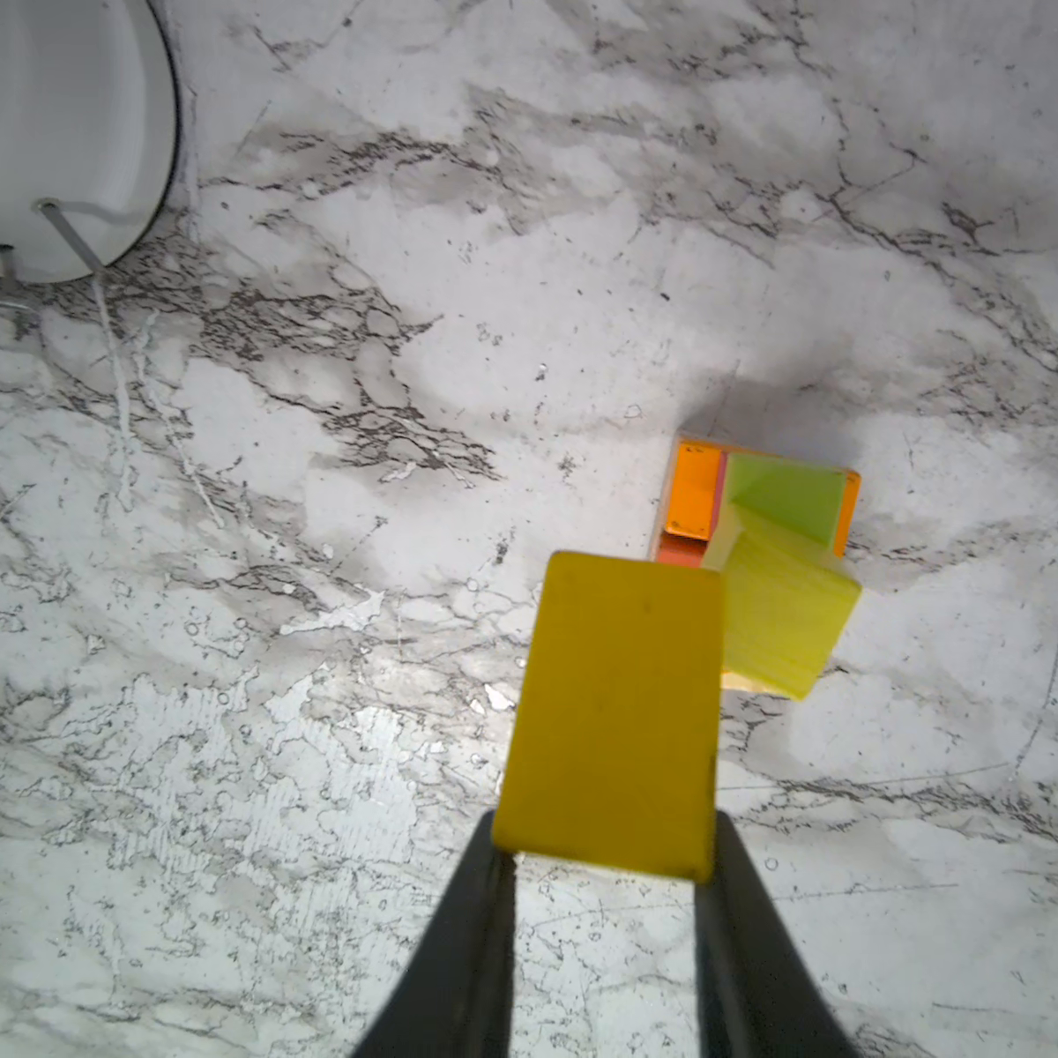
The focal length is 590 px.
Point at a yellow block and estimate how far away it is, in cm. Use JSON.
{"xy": [608, 795], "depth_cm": 8.6}
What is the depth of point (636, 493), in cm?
22.1
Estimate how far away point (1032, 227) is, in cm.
19.3
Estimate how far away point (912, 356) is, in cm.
20.4
